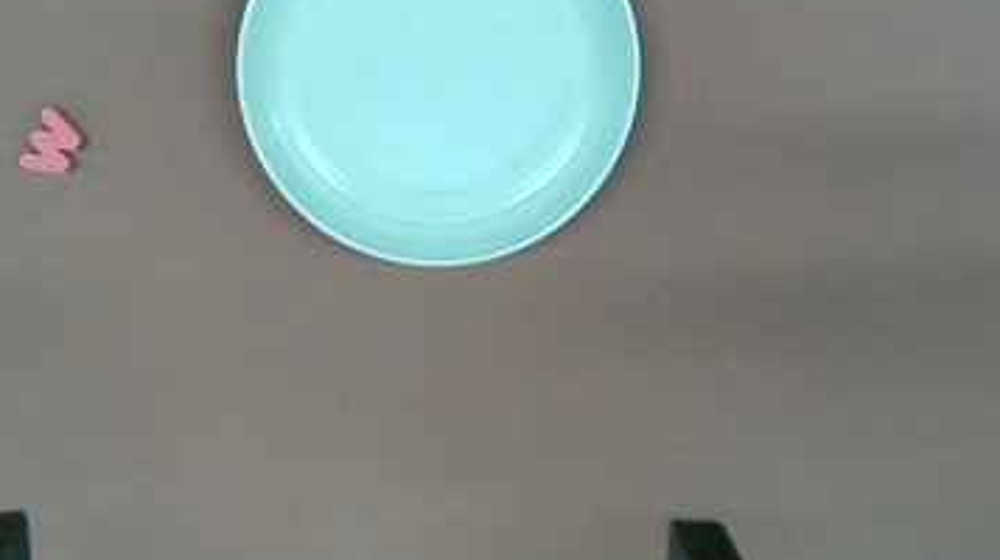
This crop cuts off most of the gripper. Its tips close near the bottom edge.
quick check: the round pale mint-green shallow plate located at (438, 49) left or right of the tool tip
Easy: right.
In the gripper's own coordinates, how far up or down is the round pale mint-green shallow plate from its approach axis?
The round pale mint-green shallow plate is 2.6 in up.
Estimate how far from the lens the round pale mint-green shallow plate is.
21.8 in.
